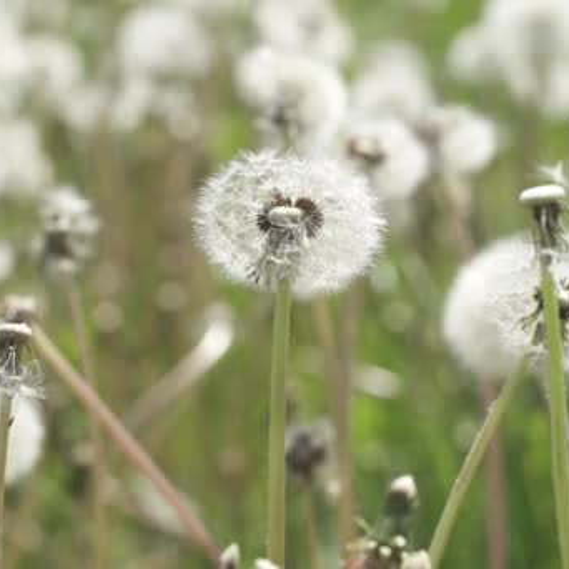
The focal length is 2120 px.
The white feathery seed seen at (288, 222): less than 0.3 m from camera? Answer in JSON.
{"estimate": false}
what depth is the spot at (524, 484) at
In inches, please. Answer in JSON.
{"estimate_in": 28.5}
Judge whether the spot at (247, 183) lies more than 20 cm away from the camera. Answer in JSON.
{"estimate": true}
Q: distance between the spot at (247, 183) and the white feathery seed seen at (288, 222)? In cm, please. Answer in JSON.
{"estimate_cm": 1.7}
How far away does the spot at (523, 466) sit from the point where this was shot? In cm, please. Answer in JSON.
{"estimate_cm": 73.0}
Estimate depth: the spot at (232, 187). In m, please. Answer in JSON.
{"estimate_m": 0.480}
